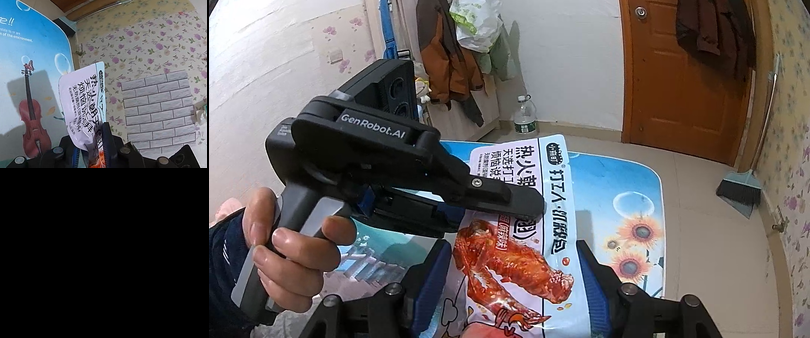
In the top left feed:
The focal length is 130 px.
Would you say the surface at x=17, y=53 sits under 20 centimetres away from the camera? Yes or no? yes
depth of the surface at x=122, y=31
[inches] Depth: 47.8 inches.
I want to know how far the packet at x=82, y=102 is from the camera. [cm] Approximately 9.1 centimetres.
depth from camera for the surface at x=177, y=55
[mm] The surface at x=177, y=55 sits about 969 millimetres away.
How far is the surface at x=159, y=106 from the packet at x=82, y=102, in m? They're about 1.004 metres apart.
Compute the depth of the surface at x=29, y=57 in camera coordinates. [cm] Depth: 15.8 centimetres.
